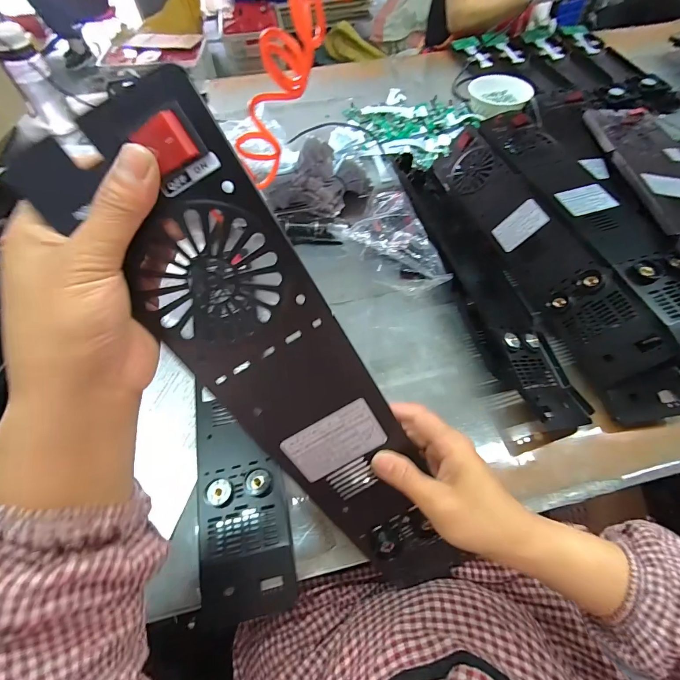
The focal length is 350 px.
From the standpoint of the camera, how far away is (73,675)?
0.18m

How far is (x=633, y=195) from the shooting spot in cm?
50.4

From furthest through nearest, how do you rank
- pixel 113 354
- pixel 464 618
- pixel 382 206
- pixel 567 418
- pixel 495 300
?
pixel 382 206 → pixel 495 300 → pixel 567 418 → pixel 464 618 → pixel 113 354

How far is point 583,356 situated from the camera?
0.48m

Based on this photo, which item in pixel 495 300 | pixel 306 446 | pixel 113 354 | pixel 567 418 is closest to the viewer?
pixel 113 354

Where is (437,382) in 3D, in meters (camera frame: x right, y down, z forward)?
(0.135, 0.059, 0.489)

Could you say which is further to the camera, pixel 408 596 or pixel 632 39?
pixel 632 39

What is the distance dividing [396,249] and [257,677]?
1.829 ft

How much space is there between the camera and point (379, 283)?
23.40 inches

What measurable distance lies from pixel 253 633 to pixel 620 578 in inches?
16.17

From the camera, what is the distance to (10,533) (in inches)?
6.28

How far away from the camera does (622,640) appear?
0.791 feet

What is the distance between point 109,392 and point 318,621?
0.40m

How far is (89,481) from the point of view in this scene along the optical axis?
17.3 centimetres

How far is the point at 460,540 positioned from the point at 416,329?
0.34 metres

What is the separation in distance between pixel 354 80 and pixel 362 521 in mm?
1137

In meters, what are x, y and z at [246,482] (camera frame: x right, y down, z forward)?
(-0.108, 0.165, 0.409)

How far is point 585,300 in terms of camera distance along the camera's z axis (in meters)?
0.47

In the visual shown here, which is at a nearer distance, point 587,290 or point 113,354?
point 113,354

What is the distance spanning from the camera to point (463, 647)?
32.5 cm

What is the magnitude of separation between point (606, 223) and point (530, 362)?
0.721 feet

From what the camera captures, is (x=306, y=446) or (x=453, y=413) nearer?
(x=306, y=446)

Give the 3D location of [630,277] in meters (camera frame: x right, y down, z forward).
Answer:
(0.362, -0.078, 0.440)
